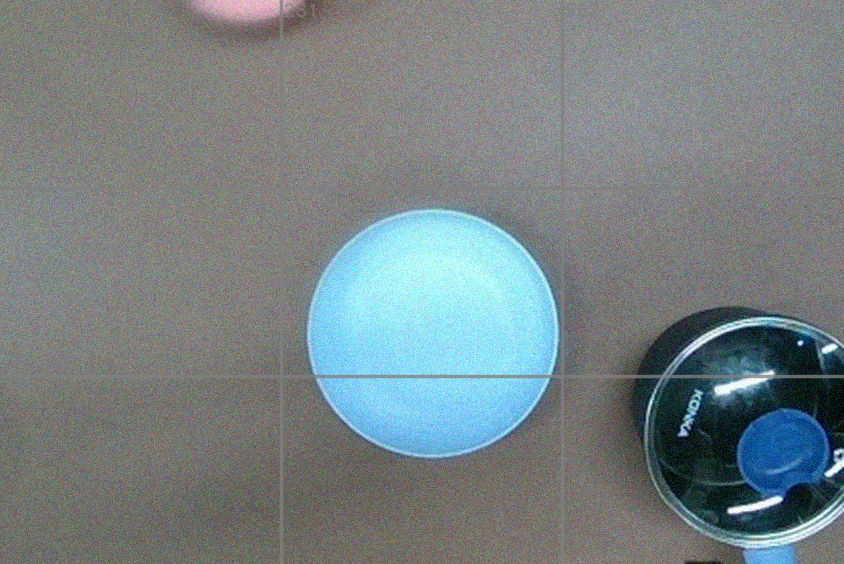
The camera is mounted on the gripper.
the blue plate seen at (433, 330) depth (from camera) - 0.632 metres
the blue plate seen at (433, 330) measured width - 0.200 metres
